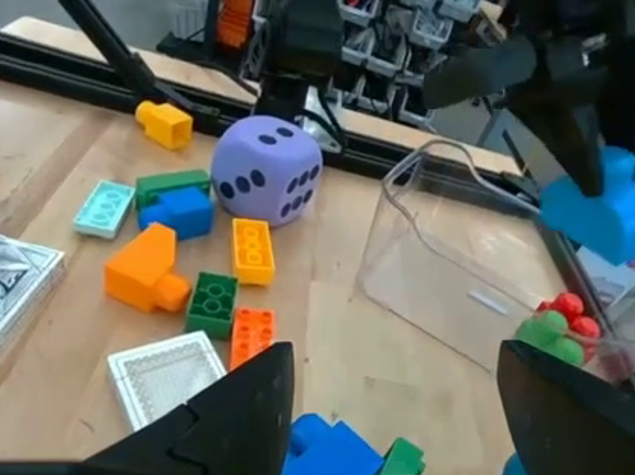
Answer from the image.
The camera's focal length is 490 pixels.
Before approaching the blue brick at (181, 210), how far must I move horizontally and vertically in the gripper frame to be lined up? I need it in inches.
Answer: left: 6.0 in, down: 1.5 in
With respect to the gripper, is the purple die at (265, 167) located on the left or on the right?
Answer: left
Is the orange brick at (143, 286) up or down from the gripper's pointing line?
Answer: down
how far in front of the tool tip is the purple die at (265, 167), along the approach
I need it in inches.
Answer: roughly 13.6 in
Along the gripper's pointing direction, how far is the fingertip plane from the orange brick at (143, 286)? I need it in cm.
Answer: roughly 22.8 cm
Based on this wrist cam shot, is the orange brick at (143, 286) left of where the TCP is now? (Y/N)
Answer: Y
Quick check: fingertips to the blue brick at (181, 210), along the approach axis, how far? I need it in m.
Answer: roughly 0.312 m
